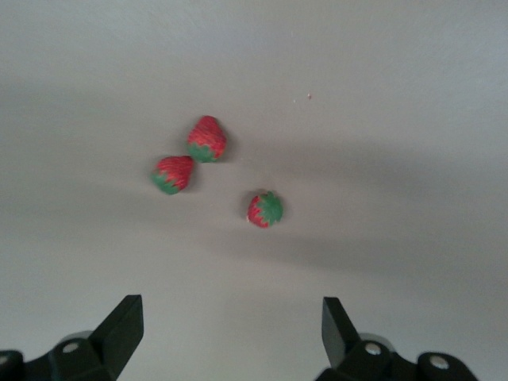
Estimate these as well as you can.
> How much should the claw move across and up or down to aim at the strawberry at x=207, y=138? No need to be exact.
26 millimetres to the left, then 92 millimetres up.
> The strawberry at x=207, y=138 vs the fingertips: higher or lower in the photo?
Higher.
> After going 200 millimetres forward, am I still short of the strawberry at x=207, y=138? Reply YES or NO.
NO.
